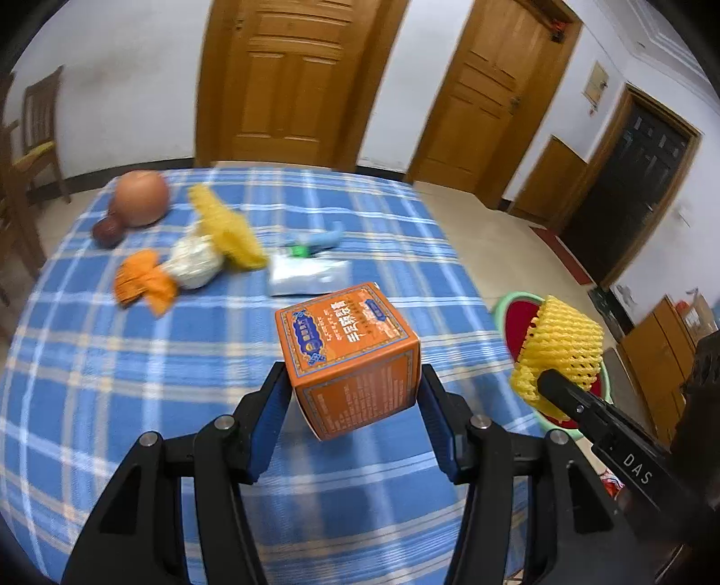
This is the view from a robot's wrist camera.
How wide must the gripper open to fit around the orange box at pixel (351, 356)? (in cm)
approximately 4.6 centimeters

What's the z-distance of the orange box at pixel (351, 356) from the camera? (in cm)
approximately 9.1 centimeters

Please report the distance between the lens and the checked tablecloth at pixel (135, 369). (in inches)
approximately 6.1 inches

